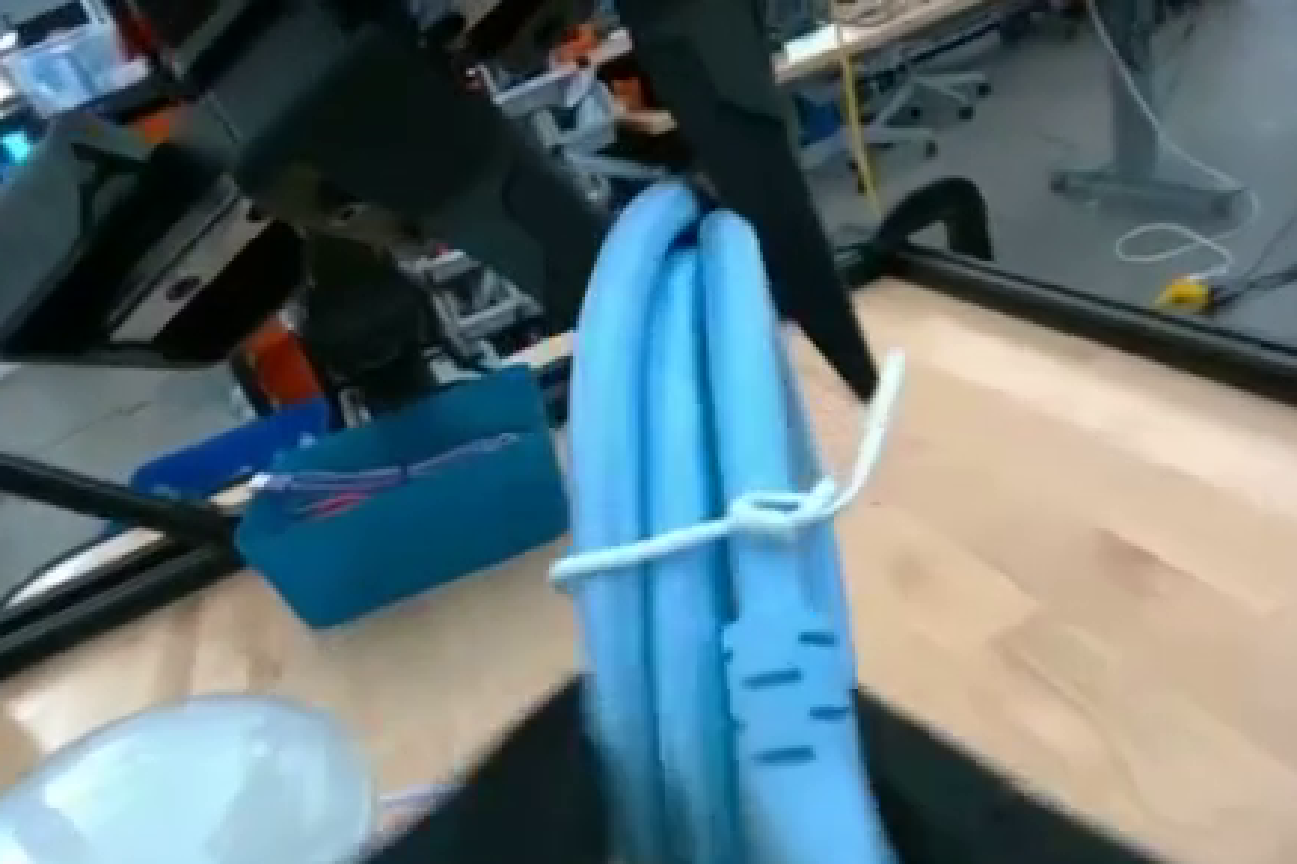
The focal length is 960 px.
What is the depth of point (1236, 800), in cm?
27.7
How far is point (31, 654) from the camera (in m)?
0.654
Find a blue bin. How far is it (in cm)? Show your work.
Location: (473, 515)
Endpoints: (251, 563), (549, 445)
Apparent size = √((549 - 251)² + (563 - 445)²) = 321 px
True size ≈ 17.6 cm
Distance = focal length · true size / apparent size = 960 · 17.6 / 321 = 52.6 cm
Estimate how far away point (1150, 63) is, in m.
2.635
